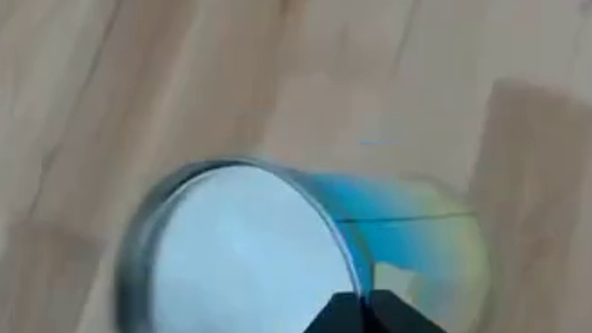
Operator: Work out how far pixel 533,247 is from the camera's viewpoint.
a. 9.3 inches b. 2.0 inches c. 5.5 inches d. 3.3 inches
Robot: a
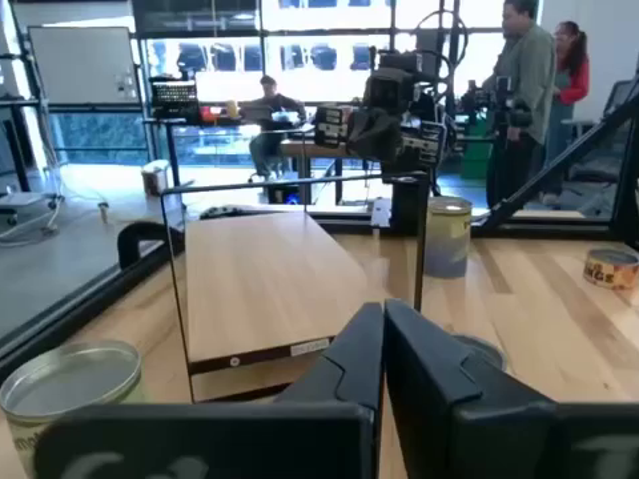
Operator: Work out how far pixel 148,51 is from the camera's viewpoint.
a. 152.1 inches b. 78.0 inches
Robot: a
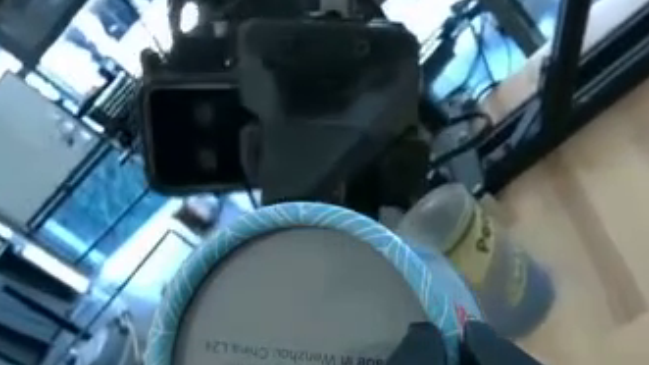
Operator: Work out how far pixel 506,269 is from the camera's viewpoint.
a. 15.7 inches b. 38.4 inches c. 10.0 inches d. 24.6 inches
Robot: a
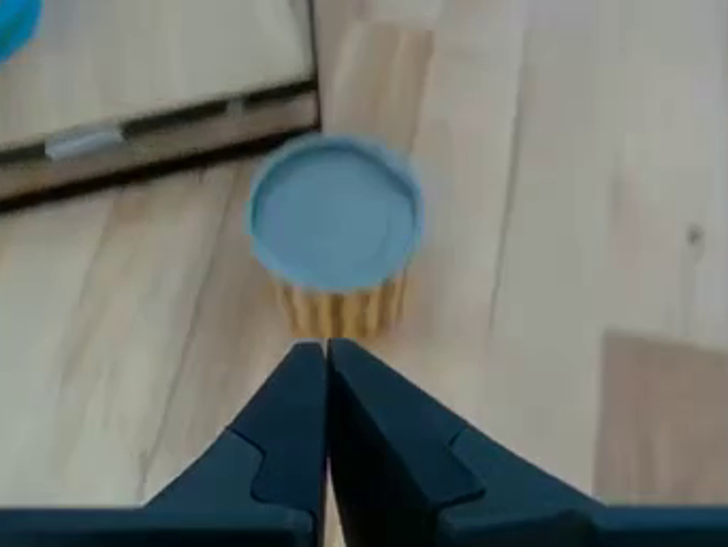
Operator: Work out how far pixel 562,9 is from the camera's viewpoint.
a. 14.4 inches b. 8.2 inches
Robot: a
